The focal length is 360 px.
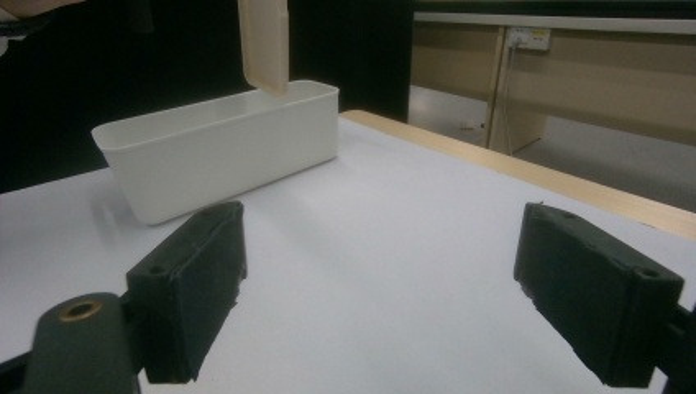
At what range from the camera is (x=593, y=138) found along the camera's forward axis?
212.0 cm

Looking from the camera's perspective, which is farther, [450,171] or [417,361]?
[450,171]

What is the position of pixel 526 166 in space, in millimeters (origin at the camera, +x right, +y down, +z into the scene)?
(249, -44, 492)

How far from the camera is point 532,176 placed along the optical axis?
467 mm

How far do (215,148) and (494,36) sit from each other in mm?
1609

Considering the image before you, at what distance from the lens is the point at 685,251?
0.986ft

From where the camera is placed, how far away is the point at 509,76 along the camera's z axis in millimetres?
1625

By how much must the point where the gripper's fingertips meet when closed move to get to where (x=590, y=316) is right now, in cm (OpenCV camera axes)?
(4.4, 1.7, -3.6)

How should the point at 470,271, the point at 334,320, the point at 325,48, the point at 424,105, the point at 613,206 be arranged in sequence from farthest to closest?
the point at 424,105, the point at 325,48, the point at 613,206, the point at 470,271, the point at 334,320

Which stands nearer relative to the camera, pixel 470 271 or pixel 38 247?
pixel 470 271

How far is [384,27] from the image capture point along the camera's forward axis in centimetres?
126.3

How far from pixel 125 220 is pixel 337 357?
0.981 ft

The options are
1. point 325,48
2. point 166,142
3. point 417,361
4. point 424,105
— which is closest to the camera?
point 417,361

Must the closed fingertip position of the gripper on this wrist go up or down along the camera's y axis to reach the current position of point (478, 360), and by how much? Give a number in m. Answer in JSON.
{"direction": "down", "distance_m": 0.096}

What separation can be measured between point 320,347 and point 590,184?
0.40m

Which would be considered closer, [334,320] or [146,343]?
[146,343]

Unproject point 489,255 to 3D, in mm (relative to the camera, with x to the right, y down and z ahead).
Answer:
(126, 50, 313)

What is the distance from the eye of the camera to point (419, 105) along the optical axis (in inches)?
109.95

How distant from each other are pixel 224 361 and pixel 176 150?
0.711 feet

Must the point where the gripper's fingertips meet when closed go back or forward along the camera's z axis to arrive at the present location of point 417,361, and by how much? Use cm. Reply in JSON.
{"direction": "forward", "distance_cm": 11.6}

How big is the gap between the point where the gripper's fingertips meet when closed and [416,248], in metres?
0.22

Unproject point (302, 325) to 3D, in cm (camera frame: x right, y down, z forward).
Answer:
(-3.2, 9.3, 25.8)

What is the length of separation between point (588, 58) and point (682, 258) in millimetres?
1406

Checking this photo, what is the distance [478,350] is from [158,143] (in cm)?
32.9

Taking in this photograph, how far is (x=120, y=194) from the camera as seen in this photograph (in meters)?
0.45

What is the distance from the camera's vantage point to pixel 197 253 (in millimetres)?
73

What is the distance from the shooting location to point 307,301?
0.28 meters
